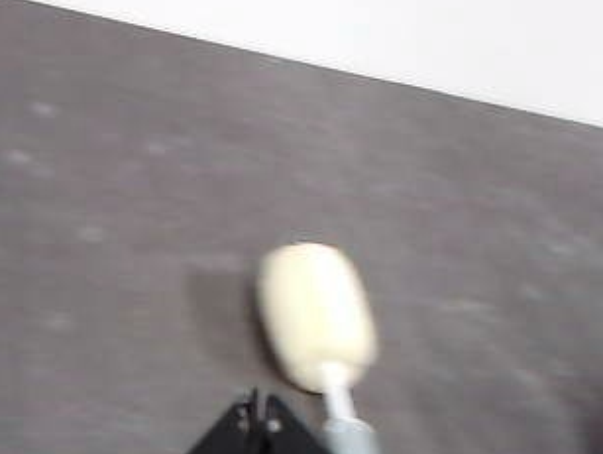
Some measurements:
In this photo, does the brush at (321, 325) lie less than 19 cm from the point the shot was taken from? No
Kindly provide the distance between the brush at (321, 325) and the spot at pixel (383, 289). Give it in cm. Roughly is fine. About 13 cm apart.
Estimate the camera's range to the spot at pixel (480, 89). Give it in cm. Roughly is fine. 90 cm.
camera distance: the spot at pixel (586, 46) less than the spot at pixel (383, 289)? No
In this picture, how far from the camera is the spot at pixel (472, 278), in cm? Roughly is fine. It's about 62 cm away.
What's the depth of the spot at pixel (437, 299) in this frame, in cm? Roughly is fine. Somewhere near 58 cm.
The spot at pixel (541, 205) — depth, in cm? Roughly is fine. About 76 cm from the camera.
